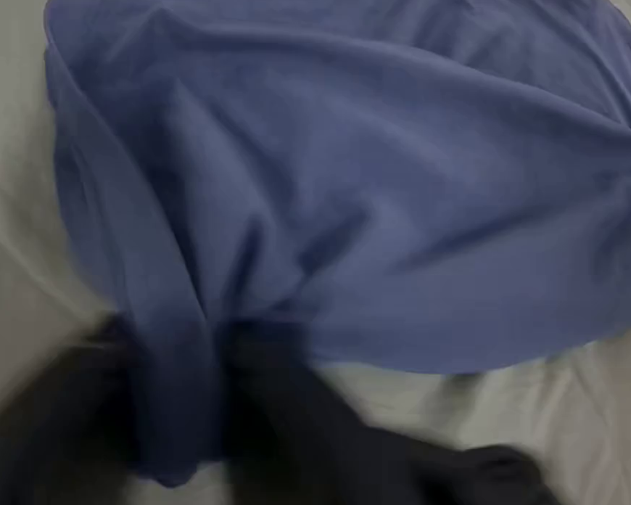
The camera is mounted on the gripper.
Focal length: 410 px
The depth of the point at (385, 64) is 18.9 centimeters.
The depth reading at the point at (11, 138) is 10.4 centimeters.
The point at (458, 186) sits 20.3 centimeters from the camera.
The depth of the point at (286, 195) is 15.8 centimeters.
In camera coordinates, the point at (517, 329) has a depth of 19.5 centimeters.
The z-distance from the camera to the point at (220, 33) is 15.5 centimeters.
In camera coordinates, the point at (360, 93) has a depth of 18.7 centimeters.
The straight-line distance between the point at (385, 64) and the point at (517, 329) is 14.4 centimeters.
